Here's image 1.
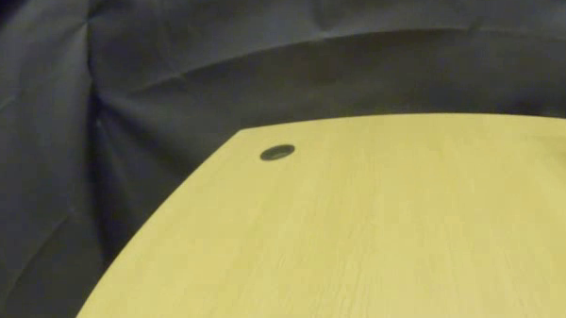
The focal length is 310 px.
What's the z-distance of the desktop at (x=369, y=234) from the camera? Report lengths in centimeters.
26.0
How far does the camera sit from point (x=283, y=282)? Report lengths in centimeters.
22.9
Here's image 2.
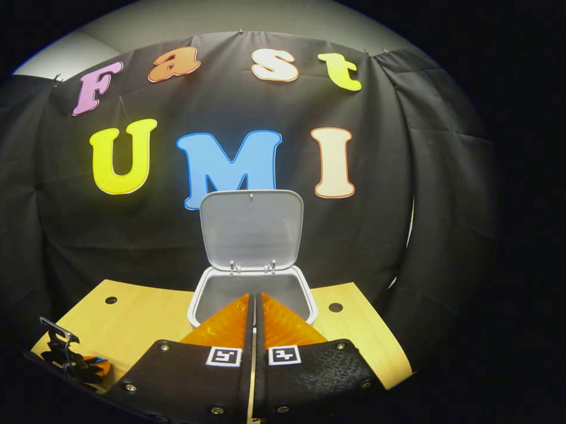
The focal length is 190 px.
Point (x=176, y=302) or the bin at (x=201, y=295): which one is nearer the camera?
bin at (x=201, y=295)
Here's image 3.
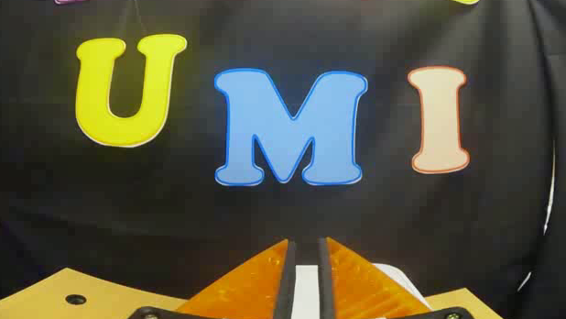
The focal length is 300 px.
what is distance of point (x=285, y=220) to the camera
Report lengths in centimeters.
66.9
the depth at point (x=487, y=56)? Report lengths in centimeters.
62.8
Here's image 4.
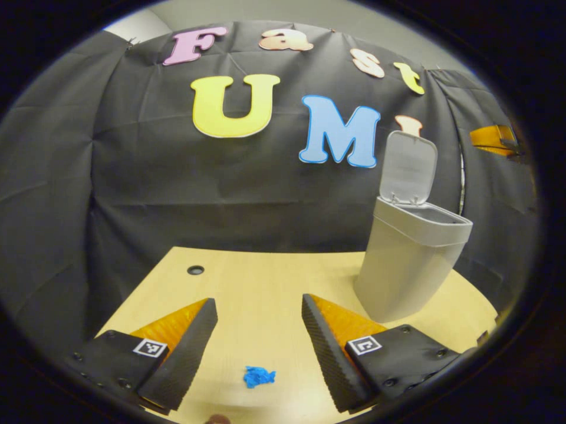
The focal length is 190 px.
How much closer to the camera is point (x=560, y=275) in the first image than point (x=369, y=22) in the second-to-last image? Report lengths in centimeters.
47.2
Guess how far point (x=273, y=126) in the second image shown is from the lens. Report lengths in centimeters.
58.1
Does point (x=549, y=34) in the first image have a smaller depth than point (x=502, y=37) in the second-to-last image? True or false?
True
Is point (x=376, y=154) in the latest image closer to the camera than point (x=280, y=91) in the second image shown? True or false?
False
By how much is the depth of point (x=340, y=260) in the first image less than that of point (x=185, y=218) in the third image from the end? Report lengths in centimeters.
35.0
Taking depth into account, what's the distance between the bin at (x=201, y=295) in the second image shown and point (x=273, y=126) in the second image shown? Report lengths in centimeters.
59.4
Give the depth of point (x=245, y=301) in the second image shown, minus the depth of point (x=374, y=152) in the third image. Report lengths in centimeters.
-53.2
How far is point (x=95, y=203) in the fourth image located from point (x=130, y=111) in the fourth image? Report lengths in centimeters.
55.7
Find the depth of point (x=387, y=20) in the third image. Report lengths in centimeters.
61.9
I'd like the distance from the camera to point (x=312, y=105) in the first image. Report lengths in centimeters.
66.7
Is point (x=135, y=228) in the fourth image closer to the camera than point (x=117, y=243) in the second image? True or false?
False
